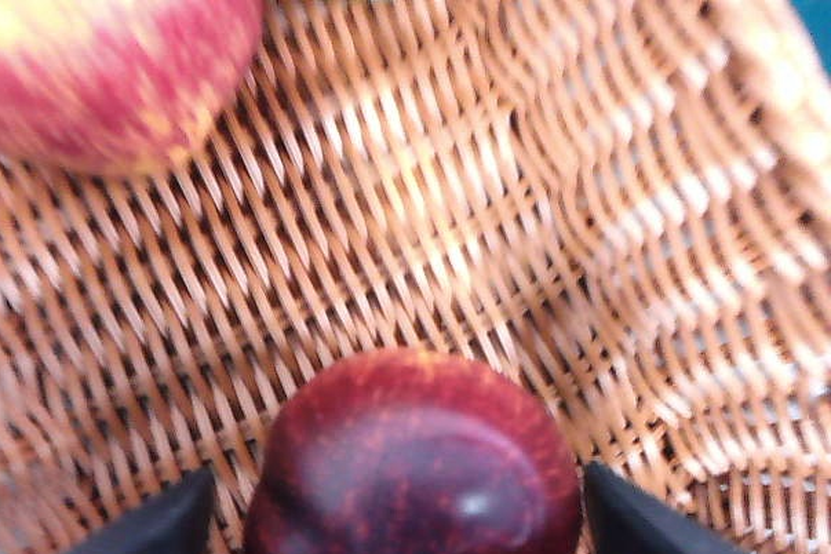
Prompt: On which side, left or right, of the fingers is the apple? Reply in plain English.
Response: Left, I think.

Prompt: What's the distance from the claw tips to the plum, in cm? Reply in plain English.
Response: 3.3 centimetres.

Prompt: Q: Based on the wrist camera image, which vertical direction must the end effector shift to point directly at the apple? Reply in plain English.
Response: I'd say up.

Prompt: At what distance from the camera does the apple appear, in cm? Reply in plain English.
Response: 10.0 centimetres from the camera.

